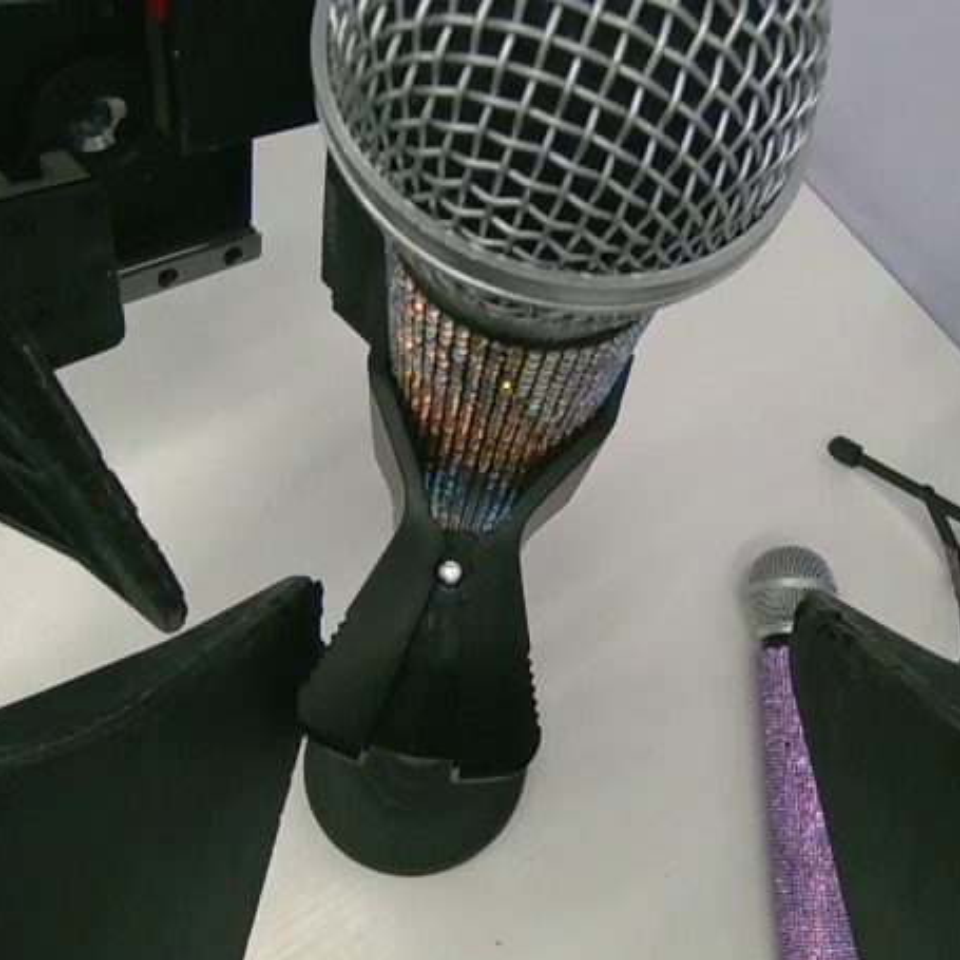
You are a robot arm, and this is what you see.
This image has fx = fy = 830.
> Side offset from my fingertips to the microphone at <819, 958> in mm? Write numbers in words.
right: one hundred twenty-two millimetres
